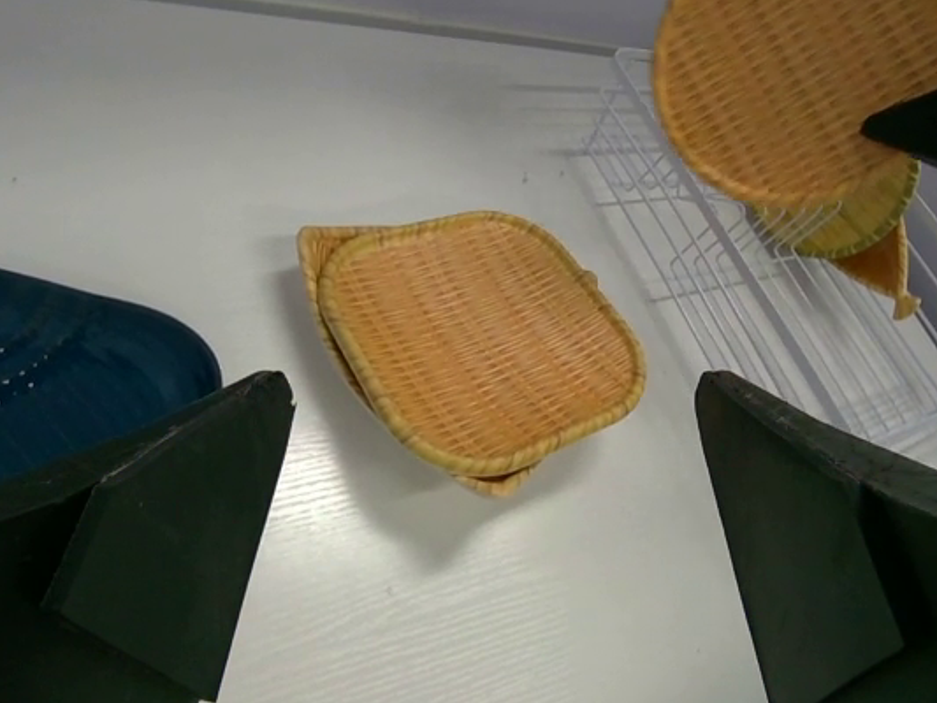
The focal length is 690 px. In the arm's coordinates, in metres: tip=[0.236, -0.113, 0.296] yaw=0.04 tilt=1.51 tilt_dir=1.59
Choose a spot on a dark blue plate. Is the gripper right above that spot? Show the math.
Dark blue plate: pixel (62, 369)
Going straight down, the gripper lands at: (298, 630)
Gap right in the image ≈ -0.151 m
Gap up in the image ≈ 0.115 m
Image right, in the arm's axes = (cos(yaw), sin(yaw)) = (cos(0.04), sin(0.04)) = (0.999, 0.040)
Image up, in the arm's axes = (-sin(yaw), cos(yaw)) = (-0.040, 0.999)
Move = gap right × image right + gap up × image up = -0.151 × (0.999, 0.040) + 0.115 × (-0.040, 0.999) = (-0.155, 0.109) m
Goal = tip + move = (0.236, -0.113) + (-0.155, 0.109) = (0.081, -0.004) m
Length of the move = √((-0.155)² + 0.109²) = 0.189 m
Lined up (within 0.02 m)? 0.189 ≥ 0.02, so no
